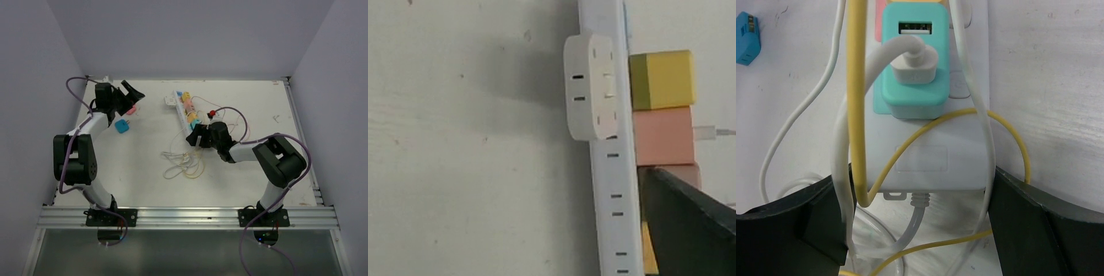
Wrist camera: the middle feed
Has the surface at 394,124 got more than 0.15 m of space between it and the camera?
yes

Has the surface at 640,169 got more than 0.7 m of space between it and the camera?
no

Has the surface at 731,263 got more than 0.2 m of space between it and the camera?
no

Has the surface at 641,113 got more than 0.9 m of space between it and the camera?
no

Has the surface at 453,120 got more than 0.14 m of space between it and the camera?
yes

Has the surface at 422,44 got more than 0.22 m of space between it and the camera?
yes

